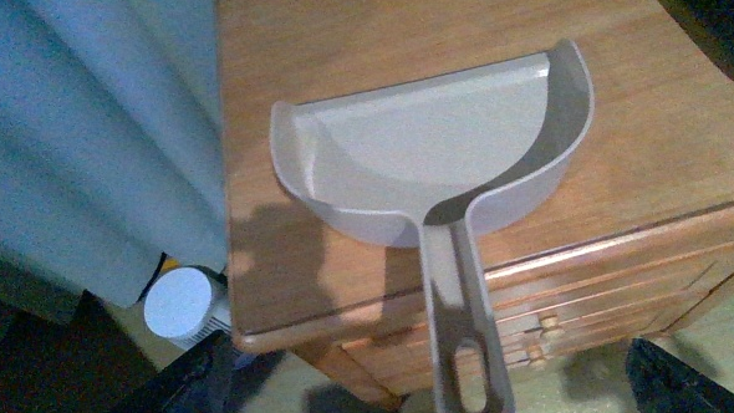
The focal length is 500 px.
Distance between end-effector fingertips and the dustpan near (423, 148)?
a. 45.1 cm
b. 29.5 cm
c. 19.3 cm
b
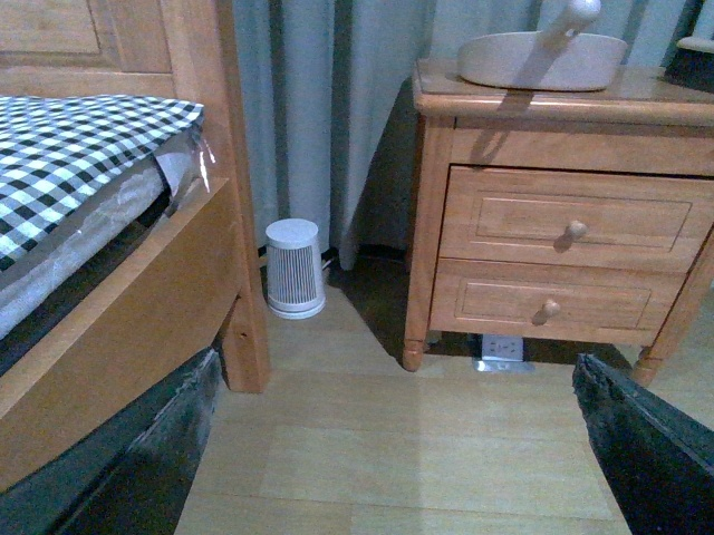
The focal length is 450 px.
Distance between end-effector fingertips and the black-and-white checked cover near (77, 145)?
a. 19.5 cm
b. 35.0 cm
b
